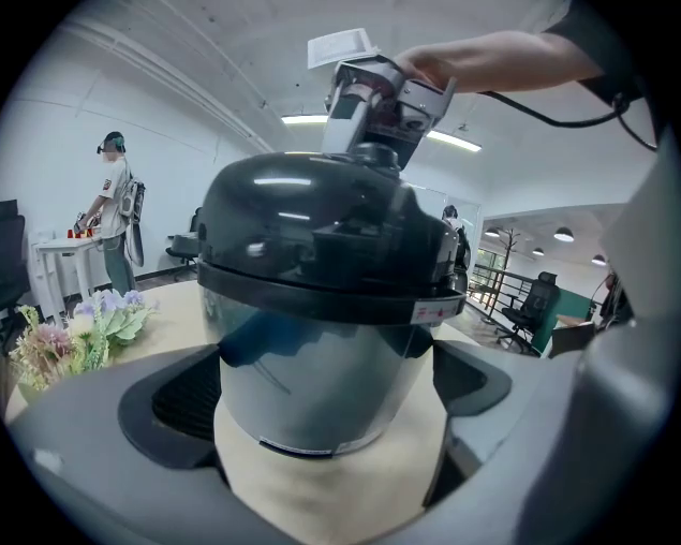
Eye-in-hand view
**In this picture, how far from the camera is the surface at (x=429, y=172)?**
125 in

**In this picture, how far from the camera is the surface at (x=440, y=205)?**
131 in

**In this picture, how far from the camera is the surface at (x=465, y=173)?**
118 in

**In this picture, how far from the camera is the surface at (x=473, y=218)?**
128 in

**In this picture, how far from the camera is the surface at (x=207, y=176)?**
89 in

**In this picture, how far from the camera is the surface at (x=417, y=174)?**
128 in

